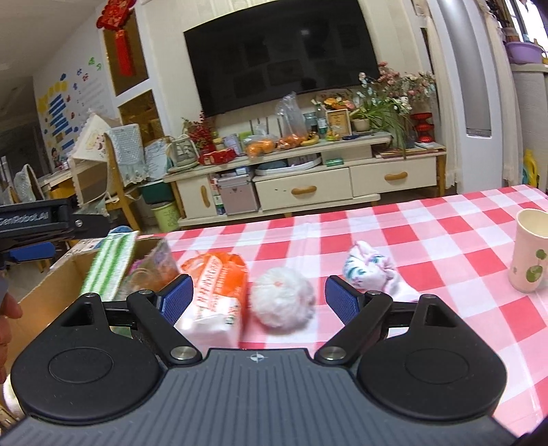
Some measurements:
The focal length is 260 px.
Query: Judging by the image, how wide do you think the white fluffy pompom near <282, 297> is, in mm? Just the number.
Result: 64
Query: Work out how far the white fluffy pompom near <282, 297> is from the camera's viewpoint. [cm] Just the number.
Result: 23.9
